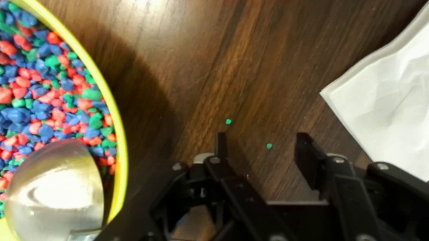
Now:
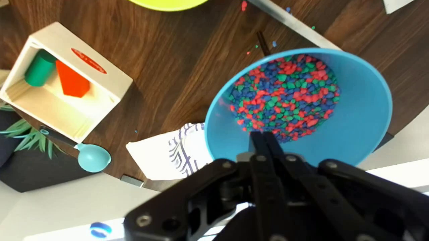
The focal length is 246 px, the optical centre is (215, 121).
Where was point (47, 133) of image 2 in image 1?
out of view
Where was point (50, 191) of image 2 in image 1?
out of view
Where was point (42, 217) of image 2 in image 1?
out of view
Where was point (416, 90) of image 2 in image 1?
out of view
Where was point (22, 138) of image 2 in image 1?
out of view
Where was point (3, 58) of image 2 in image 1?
out of view
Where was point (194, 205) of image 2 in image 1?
on the gripper
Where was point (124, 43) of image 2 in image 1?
out of view
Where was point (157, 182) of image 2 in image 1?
out of view
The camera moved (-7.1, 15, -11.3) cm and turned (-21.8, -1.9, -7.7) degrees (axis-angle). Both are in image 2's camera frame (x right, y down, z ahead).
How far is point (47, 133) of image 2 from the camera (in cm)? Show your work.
Match in image 1: out of view, so can't triangulate
Depth by eye ≈ 48.3 cm
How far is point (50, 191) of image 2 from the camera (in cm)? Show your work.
Match in image 1: out of view, so can't triangulate
Depth by eye ≈ 156.7 cm
